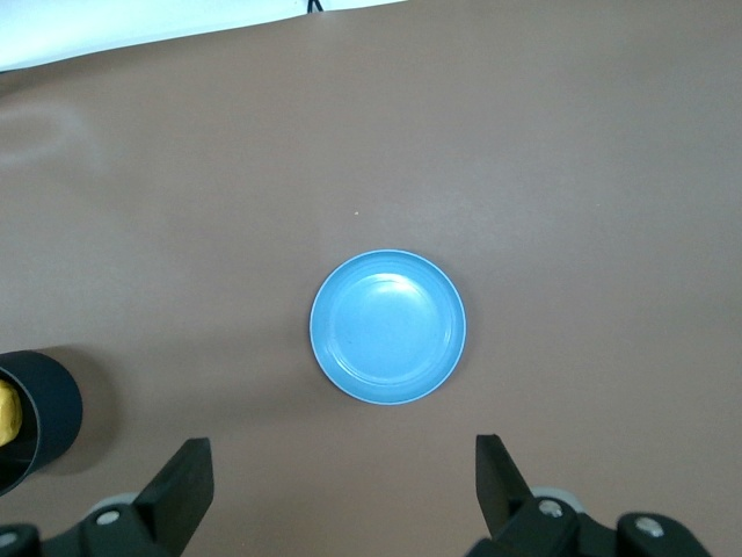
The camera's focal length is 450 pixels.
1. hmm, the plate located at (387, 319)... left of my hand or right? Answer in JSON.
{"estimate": "right"}
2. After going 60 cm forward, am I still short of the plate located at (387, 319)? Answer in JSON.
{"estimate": false}
